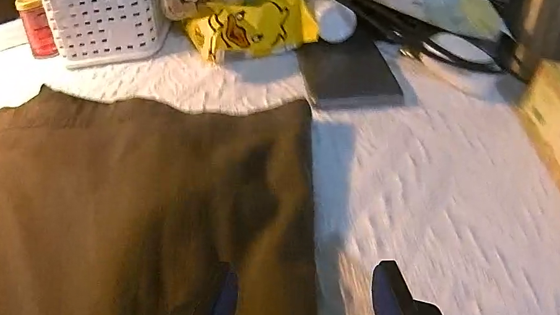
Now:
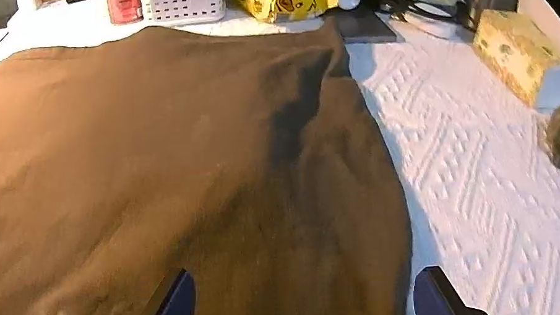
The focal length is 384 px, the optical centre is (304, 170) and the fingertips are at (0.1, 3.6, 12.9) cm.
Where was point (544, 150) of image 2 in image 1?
out of view
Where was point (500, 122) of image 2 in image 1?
[545, 290]
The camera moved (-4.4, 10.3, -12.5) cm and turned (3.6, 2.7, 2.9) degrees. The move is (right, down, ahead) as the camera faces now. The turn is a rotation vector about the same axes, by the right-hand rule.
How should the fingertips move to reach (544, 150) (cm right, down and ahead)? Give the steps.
In image 1: out of view, so can't triangulate
Estimated depth ≈ 26.1 cm
Right of the camera ≈ 19.0 cm
Down from the camera ≈ -1.6 cm
From the fingertips = (right, down, depth) - fingertips = (19.0, -1.6, 26.1) - (0.1, 3.6, 12.9) = (18.9, -5.2, 13.2) cm
Between the fingers? no
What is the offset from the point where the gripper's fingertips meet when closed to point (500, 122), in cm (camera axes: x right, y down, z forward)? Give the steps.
In image 1: (545, 290)
Lens distortion: too large to triangulate
Estimated depth ≈ 28.3 cm
Right of the camera ≈ 16.0 cm
Down from the camera ≈ -4.0 cm
From the fingertips = (right, down, depth) - fingertips = (16.0, -4.0, 28.3) - (0.1, 3.6, 12.9) = (15.9, -7.6, 15.4) cm
Between the fingers? no
